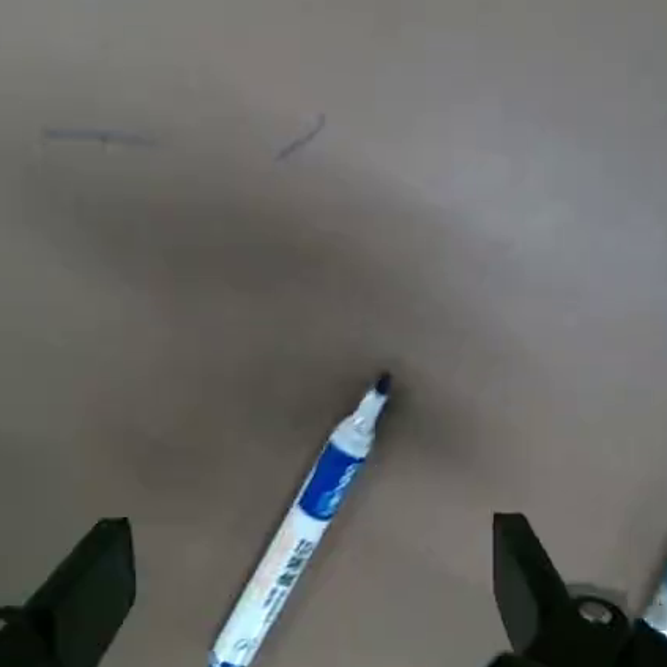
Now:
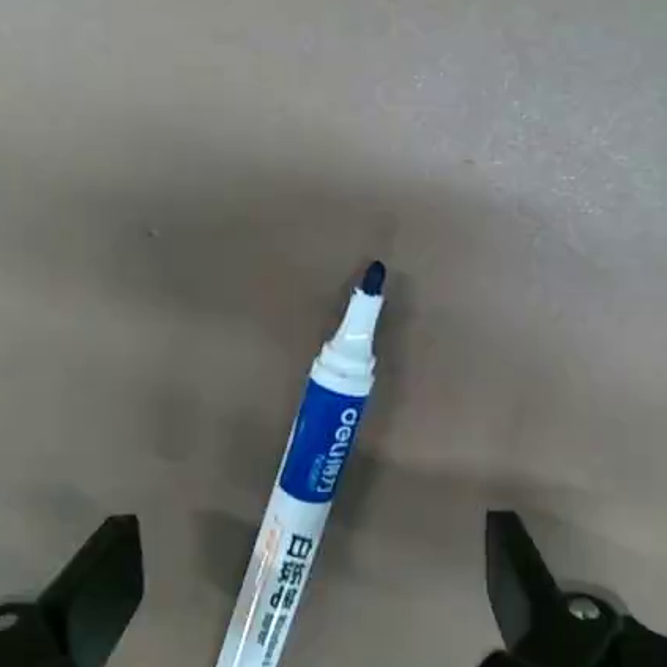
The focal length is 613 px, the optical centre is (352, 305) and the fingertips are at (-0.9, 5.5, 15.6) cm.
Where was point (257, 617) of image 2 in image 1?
[264, 590]
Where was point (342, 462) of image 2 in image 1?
[343, 497]
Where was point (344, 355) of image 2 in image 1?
[354, 429]
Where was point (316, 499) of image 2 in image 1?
[320, 517]
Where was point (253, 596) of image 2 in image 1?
[263, 577]
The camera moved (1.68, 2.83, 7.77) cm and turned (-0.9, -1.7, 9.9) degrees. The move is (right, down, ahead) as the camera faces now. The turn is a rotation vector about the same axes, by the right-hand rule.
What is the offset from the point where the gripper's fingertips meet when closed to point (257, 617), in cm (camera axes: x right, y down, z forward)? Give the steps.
Same point in image 1: (264, 590)
Lens distortion: small
Corrected for the turn = (264, 590) rotated by (0.9, 1.7, -9.9) degrees = (332, 587)
Disparity in x = 332 − 257 = 75 px
Pixels from centre = 332 − 352 = -20 px
Depth = (focal length × move right − pixels from centre × move ahead) ÷ disparity = (613 × 1.68 − (-20) × 7.77) ÷ 75 = (1029.84 − (-155.4)) ÷ 75 = 1185.24 ÷ 75 = 15.8 cm
Right of the camera = (x − centre x) × depth ÷ focal length = (257 − 352) × 15.8 ÷ 613 = -2.4 cm
Down from the camera = (y − centre y) × depth ÷ focal length = (617 − 305) × 15.8 ÷ 613 = 8.0 cm
From the fingertips = (right, down, depth) − fingertips = (-2.4, 8.0, 15.8) − (-0.9, 5.5, 15.6) = (-1.5, 2.5, 0.2) cm
Would the fingertips close on that exact spot? no
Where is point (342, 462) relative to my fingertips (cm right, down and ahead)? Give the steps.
Same point in image 1: (343, 497)
Lens distortion: small
Corrected for the turn = (343, 497) rotated by (0.9, 1.7, -9.9) degrees = (393, 484)
Disparity in x = 393 − 342 = 51 px
Pixels from centre = 393 − 352 = 41 px
Depth = (focal length × move right − pixels from centre × move ahead) ÷ disparity = (613 × 1.68 − 41 × 7.77) ÷ 51 = (1029.84 − 318.57) ÷ 51 = 711.27 ÷ 51 = 13.9 cm
Right of the camera = (x − centre x) × depth ÷ focal length = (342 − 352) × 13.9 ÷ 613 = -0.2 cm
Down from the camera = (y − centre y) × depth ÷ focal length = (462 − 305) × 13.9 ÷ 613 = 3.6 cm
From the fingertips = (right, down, depth) − fingertips = (-0.2, 3.6, 13.9) − (-0.9, 5.5, 15.6) = (0.7, -1.9, -1.7) cm
Would the fingertips close on that exact spot? no
